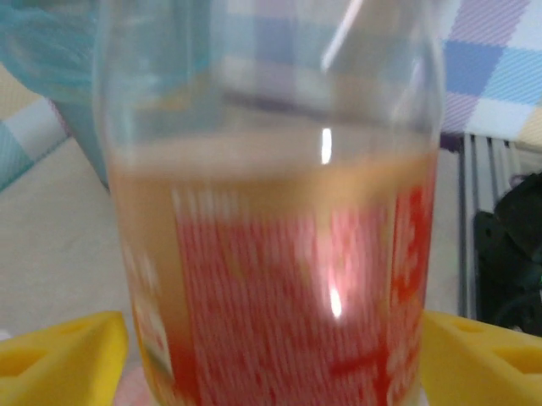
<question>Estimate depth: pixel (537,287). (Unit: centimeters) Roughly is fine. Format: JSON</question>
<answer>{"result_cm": 40}</answer>
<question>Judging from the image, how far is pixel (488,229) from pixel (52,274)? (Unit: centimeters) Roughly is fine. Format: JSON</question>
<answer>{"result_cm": 61}</answer>
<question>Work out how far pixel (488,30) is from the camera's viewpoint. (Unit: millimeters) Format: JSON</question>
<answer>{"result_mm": 519}</answer>
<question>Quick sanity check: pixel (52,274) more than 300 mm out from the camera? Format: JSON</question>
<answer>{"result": true}</answer>
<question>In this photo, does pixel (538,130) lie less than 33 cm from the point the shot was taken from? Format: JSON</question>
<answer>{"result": false}</answer>
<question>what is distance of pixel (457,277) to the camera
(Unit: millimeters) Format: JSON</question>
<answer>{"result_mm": 434}</answer>
